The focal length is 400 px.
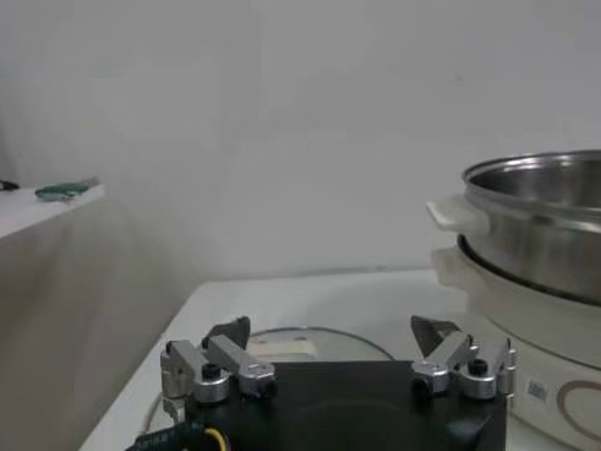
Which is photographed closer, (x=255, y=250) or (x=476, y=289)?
(x=476, y=289)

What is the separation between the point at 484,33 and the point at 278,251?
49.3 centimetres

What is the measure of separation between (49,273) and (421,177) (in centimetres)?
74.3

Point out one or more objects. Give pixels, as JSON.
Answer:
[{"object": "cover", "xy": [295, 344]}]

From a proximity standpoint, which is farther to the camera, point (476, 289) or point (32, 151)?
point (32, 151)

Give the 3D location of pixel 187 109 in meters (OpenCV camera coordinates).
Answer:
(-0.192, -0.198, 0.694)

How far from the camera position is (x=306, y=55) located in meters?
0.650

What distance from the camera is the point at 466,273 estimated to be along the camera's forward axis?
37.7 cm

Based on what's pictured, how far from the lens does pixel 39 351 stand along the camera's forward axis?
86.6cm

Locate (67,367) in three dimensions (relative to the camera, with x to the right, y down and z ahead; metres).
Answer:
(-0.503, 0.305, 0.873)

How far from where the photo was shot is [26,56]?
698 mm

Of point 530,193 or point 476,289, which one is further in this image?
point 530,193

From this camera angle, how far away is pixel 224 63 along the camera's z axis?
66.7 cm

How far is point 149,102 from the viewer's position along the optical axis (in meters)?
0.698

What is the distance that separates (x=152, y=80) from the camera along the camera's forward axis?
0.687 metres

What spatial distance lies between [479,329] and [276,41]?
520mm

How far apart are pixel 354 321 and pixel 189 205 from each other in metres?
0.370

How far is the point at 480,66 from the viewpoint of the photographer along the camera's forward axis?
62.6cm
